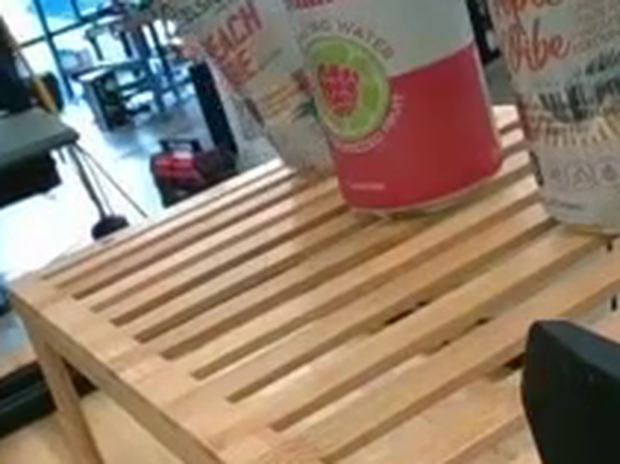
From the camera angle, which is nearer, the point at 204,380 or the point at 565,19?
the point at 565,19

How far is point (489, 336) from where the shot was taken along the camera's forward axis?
0.876 feet

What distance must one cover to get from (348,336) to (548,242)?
2.78 inches

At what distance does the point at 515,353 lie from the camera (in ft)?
0.858

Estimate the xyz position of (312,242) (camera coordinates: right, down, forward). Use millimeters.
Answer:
(0, 4, 385)

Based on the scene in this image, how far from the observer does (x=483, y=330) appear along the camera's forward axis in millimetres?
272

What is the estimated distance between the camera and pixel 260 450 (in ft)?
0.816

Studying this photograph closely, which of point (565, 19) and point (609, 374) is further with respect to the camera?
point (565, 19)

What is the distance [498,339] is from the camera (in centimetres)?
26.4

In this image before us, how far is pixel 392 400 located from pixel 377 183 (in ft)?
0.446

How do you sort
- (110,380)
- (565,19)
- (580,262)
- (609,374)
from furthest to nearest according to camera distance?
(110,380), (580,262), (565,19), (609,374)

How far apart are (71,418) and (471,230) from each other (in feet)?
0.818

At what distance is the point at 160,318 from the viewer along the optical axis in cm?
35.9

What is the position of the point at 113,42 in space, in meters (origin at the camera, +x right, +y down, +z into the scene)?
(-1.173, -1.123, 5.481)

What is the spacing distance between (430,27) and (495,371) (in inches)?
5.70

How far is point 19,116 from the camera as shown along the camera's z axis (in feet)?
4.774

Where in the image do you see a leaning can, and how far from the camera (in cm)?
(221, 7), 44.3 cm

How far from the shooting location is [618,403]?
3.67 inches
